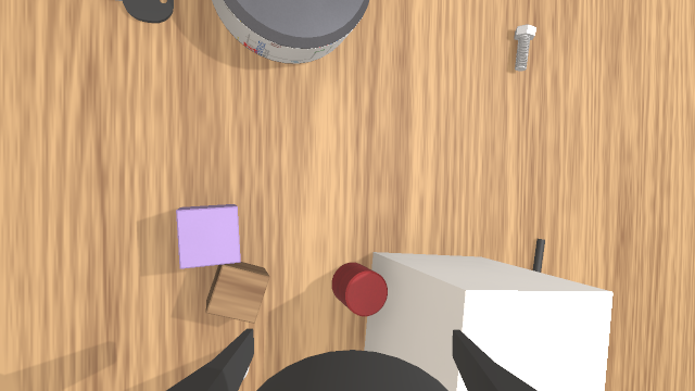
Which is the closer of the two, the box near <495, 315> or point <255, 118>?
box near <495, 315>

distance camera the bolt near <522, 45>
Use centimeters.
27.4

I need the actual distance from the bolt near <522, 45> to the cylinder near <359, 289>, not the on-screen one. Use centimeters.
20.5

Depth reading at point <130, 222>? Use centimeters.
20.4

Please tell me the depth of the cylinder near <359, 289> as seen from the camera. Use centimeters.
21.7

